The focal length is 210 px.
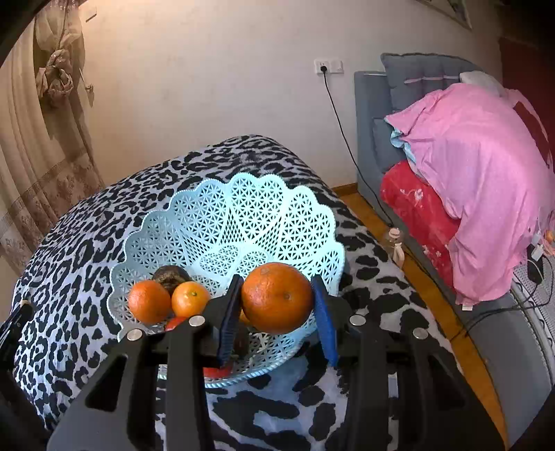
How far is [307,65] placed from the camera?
0.938 metres

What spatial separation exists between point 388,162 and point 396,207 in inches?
10.83

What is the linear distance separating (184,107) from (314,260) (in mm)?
1158

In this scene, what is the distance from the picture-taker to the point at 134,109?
0.873m

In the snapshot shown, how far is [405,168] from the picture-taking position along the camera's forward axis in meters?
0.953

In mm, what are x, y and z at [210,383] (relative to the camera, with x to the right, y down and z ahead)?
(-36, 88, 93)

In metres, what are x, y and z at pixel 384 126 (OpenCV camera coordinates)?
(0.607, -0.562, 0.973)

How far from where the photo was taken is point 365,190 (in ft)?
4.418

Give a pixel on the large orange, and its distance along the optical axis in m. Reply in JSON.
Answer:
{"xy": [277, 298], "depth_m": 0.100}

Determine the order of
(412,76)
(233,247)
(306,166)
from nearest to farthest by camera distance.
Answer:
(233,247) < (306,166) < (412,76)

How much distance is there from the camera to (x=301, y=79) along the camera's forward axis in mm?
987

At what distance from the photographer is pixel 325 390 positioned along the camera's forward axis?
0.385 ft

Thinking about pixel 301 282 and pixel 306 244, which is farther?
pixel 306 244

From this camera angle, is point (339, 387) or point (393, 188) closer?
point (339, 387)

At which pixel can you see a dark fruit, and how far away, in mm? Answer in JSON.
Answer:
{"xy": [172, 275], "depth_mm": 183}

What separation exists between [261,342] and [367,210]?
1351mm

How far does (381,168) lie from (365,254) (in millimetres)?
1136

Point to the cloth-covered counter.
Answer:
(86, 263)

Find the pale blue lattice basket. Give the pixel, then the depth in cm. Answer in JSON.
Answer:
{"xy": [222, 194], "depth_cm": 24.9}

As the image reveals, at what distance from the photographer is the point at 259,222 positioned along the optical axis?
9.52 inches

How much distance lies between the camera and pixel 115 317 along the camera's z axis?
0.130 meters
